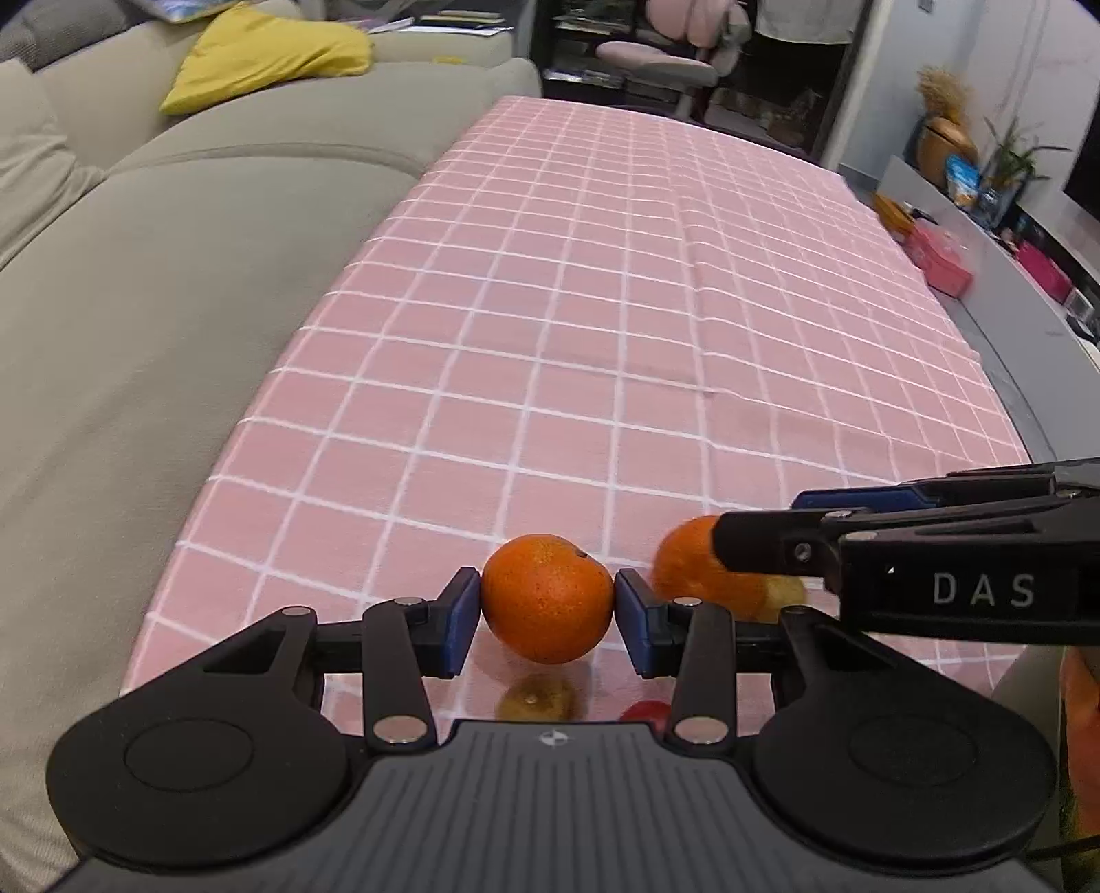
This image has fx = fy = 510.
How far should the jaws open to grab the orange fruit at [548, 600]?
approximately 4.0 centimetres
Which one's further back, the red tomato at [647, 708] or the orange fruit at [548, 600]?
the red tomato
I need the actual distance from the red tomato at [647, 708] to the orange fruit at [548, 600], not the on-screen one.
approximately 6.7 centimetres
